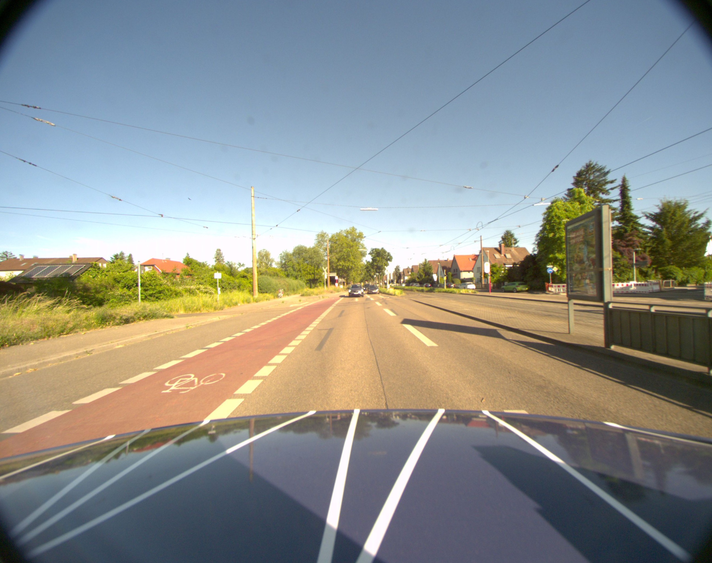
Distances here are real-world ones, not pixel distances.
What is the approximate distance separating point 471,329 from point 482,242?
4663cm

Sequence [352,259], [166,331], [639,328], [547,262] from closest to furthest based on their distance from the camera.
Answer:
[639,328], [166,331], [547,262], [352,259]

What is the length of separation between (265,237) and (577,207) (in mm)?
36492

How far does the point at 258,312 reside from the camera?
51.0ft

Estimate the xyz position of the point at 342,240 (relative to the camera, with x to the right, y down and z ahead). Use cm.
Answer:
(-403, -1224, 6979)

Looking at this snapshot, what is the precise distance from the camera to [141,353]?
6658 millimetres

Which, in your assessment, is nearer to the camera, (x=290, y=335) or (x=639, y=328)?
(x=639, y=328)

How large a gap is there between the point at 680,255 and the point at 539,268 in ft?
62.9

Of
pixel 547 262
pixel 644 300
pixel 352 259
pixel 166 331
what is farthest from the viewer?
pixel 352 259

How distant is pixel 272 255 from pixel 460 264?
5468cm

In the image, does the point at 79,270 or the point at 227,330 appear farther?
the point at 79,270

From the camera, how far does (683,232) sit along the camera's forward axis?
3480 cm

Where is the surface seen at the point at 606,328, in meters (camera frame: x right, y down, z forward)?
(5.00, 0.88, 5.02)

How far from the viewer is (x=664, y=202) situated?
36359mm

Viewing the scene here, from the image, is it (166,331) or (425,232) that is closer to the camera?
(166,331)

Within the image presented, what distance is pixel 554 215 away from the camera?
3042 centimetres

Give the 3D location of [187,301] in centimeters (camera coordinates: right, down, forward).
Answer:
(-1173, 116, 1727)

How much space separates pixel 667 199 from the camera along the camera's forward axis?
3631 centimetres

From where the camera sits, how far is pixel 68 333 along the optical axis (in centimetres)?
771

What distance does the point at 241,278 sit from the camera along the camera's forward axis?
102 ft

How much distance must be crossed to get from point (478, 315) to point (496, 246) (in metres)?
59.9

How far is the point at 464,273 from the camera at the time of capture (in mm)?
73761

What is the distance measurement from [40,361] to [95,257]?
93052mm
